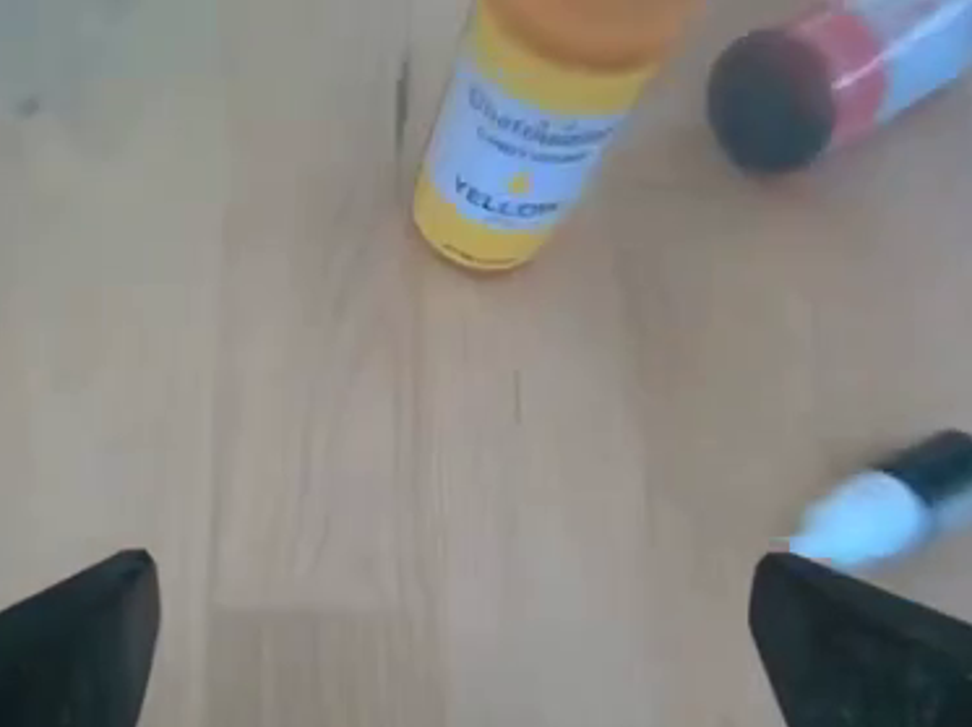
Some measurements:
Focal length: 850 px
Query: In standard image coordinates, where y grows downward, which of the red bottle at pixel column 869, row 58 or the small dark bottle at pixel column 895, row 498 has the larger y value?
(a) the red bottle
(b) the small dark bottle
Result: b
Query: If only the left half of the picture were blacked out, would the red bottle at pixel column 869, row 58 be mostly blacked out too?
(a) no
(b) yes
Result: a
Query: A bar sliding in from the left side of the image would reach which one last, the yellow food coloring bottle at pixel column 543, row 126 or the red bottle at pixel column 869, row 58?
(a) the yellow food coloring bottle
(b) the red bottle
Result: b
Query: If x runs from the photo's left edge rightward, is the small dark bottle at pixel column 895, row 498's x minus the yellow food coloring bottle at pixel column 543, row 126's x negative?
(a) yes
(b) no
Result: b
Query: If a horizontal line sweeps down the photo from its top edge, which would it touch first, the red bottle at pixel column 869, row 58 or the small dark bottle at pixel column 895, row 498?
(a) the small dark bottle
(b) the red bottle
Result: b
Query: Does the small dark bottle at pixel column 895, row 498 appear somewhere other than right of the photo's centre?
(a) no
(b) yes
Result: a
